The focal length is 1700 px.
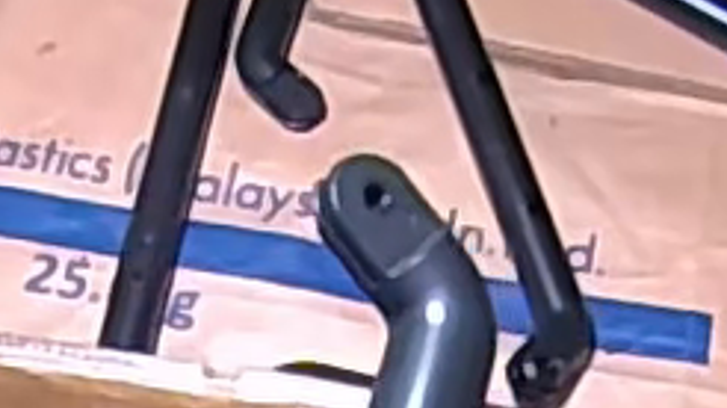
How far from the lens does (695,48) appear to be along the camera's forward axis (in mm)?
753

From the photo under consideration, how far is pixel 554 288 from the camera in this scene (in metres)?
0.701

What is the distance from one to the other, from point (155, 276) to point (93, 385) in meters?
0.152

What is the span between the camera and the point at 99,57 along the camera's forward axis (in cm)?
78.3

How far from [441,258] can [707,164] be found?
1.358 ft

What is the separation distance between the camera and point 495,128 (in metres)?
0.723

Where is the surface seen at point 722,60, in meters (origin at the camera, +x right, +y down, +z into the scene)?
(0.158, -0.063, 0.749)

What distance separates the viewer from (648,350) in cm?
70.3

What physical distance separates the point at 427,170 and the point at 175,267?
0.399 feet

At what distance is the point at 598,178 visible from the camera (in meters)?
0.741

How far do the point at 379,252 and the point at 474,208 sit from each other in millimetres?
383

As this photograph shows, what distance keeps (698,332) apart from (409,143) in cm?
15.2

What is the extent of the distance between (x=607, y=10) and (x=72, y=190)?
25.1 cm

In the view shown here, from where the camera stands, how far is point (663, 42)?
757 millimetres

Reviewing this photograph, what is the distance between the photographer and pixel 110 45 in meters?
0.786

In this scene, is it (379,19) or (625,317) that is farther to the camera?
(379,19)

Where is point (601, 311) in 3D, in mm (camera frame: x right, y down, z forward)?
(99, 45, 713)

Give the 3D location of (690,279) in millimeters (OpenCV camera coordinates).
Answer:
(136, 31, 717)

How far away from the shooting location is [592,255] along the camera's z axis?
723mm
